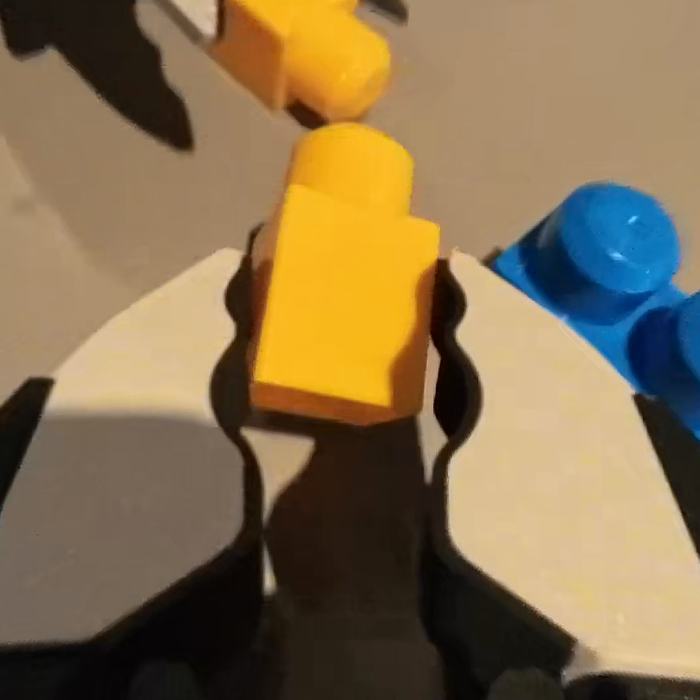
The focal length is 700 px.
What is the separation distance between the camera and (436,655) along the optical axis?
0.527 feet

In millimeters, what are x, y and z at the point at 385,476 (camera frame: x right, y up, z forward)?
(9, -30, 174)

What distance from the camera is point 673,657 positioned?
0.208 ft

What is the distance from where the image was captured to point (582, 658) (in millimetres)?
64

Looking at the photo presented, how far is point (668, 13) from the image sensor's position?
0.829ft

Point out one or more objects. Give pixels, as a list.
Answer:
- blue block [655, 309]

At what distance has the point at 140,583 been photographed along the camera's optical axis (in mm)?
68

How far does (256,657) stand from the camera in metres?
0.15

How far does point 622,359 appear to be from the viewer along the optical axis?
0.15m

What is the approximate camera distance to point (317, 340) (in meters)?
0.12
